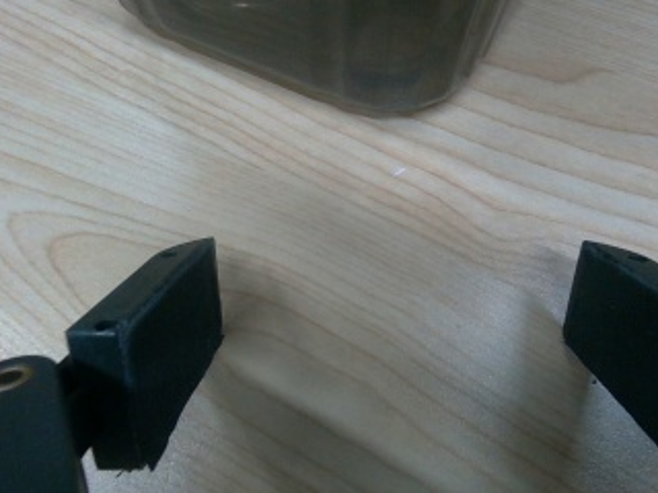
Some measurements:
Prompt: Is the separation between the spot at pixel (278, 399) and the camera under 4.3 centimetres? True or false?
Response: False

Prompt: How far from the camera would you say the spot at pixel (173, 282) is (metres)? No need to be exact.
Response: 0.07 metres

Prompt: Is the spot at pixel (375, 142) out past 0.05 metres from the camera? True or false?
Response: True

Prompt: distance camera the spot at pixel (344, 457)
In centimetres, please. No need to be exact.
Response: 9 centimetres

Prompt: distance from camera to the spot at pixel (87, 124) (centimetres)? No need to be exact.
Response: 14 centimetres

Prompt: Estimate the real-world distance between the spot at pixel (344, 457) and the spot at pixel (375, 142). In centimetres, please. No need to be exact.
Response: 8 centimetres

